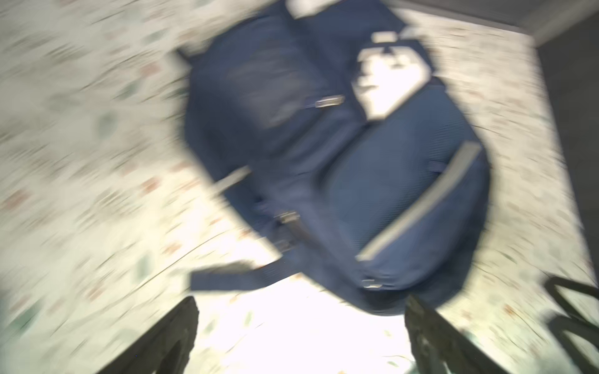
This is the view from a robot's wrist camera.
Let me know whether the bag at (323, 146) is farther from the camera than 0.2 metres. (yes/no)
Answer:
Yes.
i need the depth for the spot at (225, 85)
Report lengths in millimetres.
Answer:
237
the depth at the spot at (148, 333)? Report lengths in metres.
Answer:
0.072
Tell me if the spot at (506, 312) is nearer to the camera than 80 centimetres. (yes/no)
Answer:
Yes.
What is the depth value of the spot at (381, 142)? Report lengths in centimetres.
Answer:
26.2
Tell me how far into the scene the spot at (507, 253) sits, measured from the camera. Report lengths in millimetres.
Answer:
399
